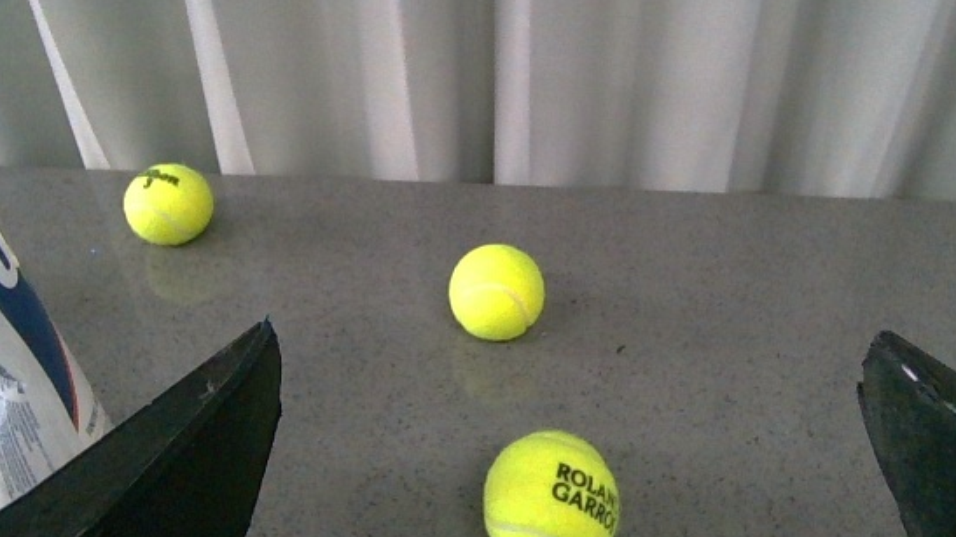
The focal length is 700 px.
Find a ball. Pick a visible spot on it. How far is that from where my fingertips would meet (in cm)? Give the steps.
Where the fingertips would meet: at (557, 346), depth ~ 10.0 cm
Ball: at (549, 495), depth ~ 32.7 cm
Ahead = object depth - fingertip depth = 32.7 - 10.0 = 22.7 cm
Right of the fingertips ~ 1.4 cm
Down from the fingertips ~ 12.2 cm
Total distance = sqrt(ahead**2 + right**2 + down**2) = sqrt(22.7**2 + 1.4**2 + 12.2**2) = 25.8 cm
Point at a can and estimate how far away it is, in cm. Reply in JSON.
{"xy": [21, 413], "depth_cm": 28.5}
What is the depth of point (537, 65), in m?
0.625
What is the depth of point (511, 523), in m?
0.329
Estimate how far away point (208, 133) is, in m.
0.712
